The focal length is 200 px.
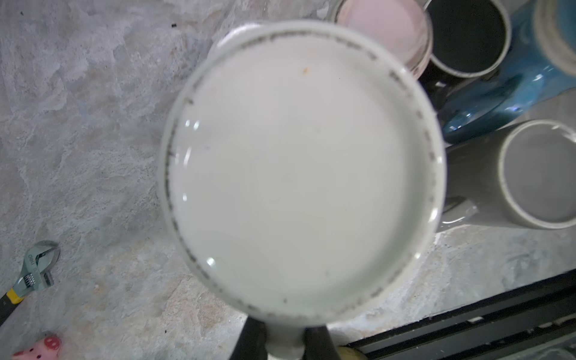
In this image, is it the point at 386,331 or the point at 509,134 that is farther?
the point at 386,331

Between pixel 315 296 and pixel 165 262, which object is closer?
pixel 315 296

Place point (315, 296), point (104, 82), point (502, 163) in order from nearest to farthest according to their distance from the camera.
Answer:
1. point (315, 296)
2. point (502, 163)
3. point (104, 82)

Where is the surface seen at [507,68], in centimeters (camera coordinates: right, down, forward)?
(20.3, -9.9, 18.4)

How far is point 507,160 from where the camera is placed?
0.148m

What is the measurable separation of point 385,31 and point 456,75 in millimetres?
73

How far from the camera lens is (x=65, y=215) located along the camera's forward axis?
0.252m

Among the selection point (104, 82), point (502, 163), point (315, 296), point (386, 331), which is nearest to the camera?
point (315, 296)

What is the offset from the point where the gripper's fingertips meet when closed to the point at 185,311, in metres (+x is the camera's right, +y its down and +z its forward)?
(-0.120, 0.093, 0.148)

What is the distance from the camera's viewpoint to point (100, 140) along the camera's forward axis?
0.259 metres

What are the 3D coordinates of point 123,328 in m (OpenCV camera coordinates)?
(-0.192, 0.162, 0.240)

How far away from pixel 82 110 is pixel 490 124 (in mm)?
463

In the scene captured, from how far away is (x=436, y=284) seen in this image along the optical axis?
24.8cm

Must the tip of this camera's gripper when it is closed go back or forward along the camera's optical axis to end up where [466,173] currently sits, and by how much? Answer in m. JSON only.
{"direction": "forward", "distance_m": 0.082}

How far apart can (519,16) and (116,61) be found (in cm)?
44.3

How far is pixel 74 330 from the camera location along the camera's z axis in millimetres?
241

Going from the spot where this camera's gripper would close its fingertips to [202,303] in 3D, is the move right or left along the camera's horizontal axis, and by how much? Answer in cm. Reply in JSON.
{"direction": "left", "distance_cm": 9.9}

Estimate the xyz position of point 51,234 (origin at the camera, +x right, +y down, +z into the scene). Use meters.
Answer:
(-0.289, 0.059, 0.250)

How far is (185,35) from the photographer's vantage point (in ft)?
0.896

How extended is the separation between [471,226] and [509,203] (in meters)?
0.144

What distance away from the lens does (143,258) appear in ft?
0.813

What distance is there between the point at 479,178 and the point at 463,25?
128 millimetres

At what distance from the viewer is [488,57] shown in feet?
0.577

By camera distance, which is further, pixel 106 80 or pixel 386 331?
pixel 106 80

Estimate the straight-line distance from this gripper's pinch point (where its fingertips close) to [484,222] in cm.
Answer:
18.7

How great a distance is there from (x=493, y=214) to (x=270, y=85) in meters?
0.200

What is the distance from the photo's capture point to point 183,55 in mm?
271
